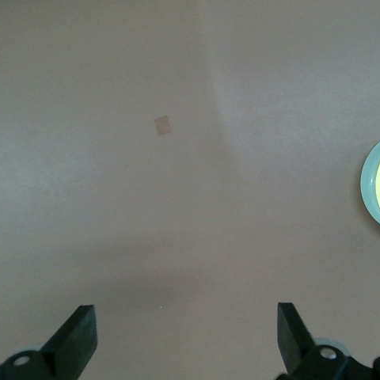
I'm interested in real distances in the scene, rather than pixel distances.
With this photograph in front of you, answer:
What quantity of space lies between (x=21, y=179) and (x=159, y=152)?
0.814 feet

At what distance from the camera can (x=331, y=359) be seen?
97mm

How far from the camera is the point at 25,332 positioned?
56.7 cm

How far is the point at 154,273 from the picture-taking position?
0.543 metres

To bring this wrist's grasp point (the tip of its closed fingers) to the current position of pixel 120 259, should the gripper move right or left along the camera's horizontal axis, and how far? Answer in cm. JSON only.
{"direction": "left", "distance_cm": 12.2}

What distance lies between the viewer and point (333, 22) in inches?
19.62

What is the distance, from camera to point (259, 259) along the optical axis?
528 mm

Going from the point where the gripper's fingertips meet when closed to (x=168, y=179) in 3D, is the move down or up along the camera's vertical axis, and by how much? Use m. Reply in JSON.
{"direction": "up", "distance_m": 0.081}

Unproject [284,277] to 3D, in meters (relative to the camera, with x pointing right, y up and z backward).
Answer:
(0.165, -0.153, -0.527)

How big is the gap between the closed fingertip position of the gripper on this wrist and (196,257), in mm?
376

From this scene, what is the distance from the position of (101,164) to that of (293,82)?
1.167ft

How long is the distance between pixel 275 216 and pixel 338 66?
27.4 cm

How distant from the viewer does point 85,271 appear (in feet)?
1.812

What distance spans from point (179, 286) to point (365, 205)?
352 mm

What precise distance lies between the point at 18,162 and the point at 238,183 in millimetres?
384

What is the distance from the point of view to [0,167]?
0.554 meters

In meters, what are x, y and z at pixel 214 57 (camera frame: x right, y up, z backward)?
(0.041, 0.222, -0.516)

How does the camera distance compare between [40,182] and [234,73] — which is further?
[40,182]

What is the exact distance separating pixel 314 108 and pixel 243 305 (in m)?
0.362

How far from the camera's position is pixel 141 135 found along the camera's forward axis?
532mm

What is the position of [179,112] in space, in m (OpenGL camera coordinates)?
(-0.018, 0.133, -0.525)

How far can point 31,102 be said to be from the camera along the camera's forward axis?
0.544 m

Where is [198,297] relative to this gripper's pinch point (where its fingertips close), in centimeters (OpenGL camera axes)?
(1.6, -12.6, -37.6)
